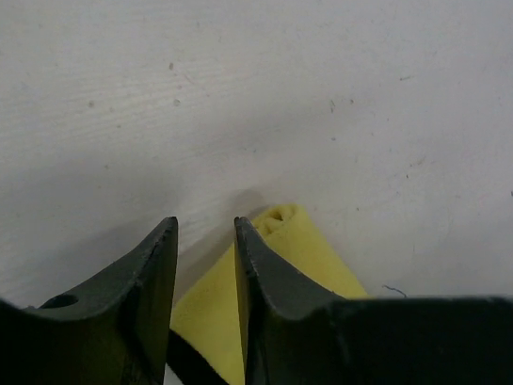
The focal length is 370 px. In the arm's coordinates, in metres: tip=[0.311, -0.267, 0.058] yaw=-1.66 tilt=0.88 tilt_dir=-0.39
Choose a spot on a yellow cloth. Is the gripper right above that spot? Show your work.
Yellow cloth: pixel (205, 314)
Where the gripper would land: (180, 207)
Gap right in the image ≈ 0.009 m
Gap up in the image ≈ -0.053 m
Image right, in the arm's axes = (cos(yaw), sin(yaw)) = (cos(-1.66), sin(-1.66)) = (-0.089, -0.996)
Image up, in the arm's axes = (-sin(yaw), cos(yaw)) = (0.996, -0.089)
Move = gap right · image right + gap up · image up = 0.009 · (-0.089, -0.996) + (-0.053) · (0.996, -0.089) = (-0.054, -0.004) m
Goal = tip + move = (0.311, -0.267) + (-0.054, -0.004) = (0.257, -0.271) m
Length of the move = √((-0.054)² + (-0.004)²) = 0.054 m
Lined up (within 0.02 m)? 0.054 ≥ 0.02, so no
